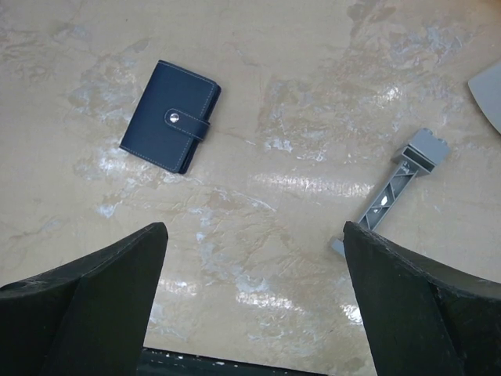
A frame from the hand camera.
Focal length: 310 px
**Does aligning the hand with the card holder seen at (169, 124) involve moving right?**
nope

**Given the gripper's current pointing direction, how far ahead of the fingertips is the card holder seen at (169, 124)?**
The card holder seen at (169, 124): 17.1 cm.

